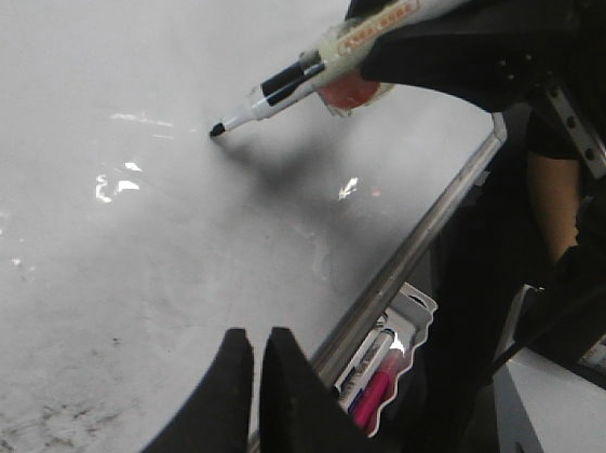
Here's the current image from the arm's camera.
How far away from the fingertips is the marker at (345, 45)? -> 5.6 in
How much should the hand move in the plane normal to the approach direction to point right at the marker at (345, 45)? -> right: 1.4 in, then up: 2.4 in
